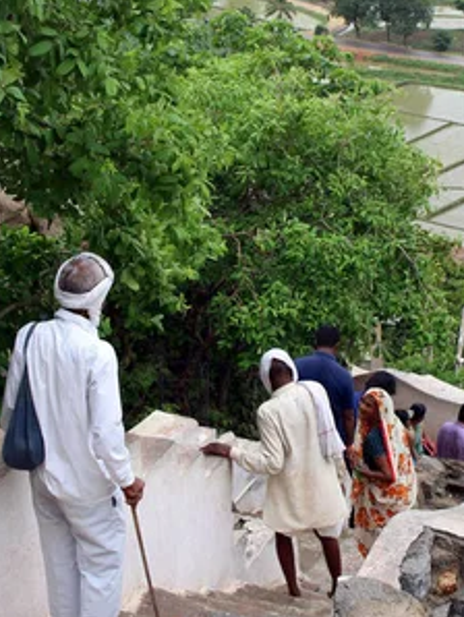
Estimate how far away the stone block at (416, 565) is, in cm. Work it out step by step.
Edges: (423, 529), (420, 601)
Actual size ≈ 22.3 cm
Size in pixels = √((423 - 420)² + (601 - 529)²) = 72 px
Focal length ≈ 1250 px
Distance from the camera = focal length · actual size / size in pixels = 1250 · 22.3 / 72 = 387.2 cm
